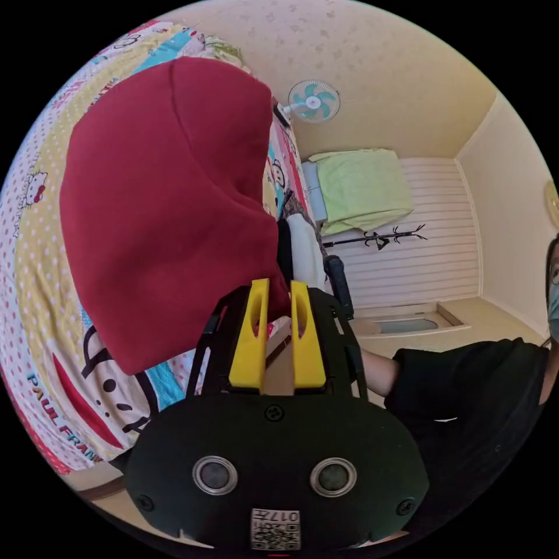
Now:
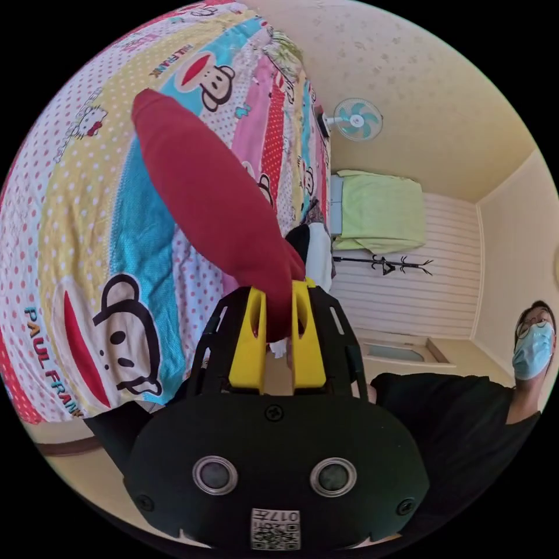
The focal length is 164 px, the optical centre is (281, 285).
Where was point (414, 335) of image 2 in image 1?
[423, 303]
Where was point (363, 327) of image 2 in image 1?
[370, 306]
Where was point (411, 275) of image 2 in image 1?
[406, 243]
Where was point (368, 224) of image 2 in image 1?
[351, 203]
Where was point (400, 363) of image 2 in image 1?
[414, 335]
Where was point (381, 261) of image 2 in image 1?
[374, 237]
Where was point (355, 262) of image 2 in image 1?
[348, 243]
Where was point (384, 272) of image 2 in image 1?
[379, 247]
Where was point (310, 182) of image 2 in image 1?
[279, 175]
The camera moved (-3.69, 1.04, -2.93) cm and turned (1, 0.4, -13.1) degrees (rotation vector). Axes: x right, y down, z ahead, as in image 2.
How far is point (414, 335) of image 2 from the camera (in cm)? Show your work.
Same point in image 1: (423, 303)
Lens distortion: too large to triangulate
Depth by eye ≈ 207.6 cm
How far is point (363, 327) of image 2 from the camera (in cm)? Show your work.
Same point in image 1: (370, 306)
Lens distortion: too large to triangulate
Depth by eye ≈ 242.9 cm
